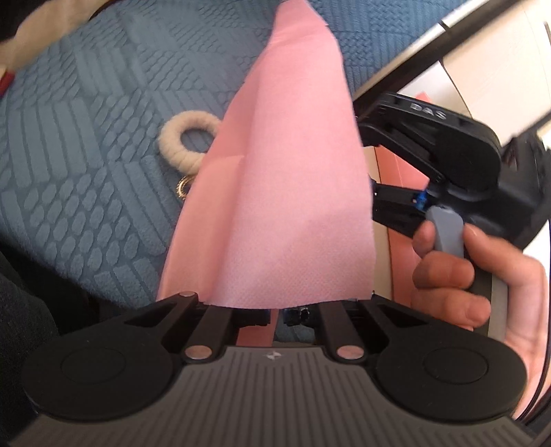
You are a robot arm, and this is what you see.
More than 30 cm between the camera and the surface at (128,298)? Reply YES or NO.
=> NO.
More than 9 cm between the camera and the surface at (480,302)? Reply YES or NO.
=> YES.
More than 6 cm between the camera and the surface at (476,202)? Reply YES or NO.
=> YES.
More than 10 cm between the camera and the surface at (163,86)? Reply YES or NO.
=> YES.
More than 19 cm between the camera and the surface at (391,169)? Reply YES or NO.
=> YES.
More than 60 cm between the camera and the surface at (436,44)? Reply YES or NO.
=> NO.
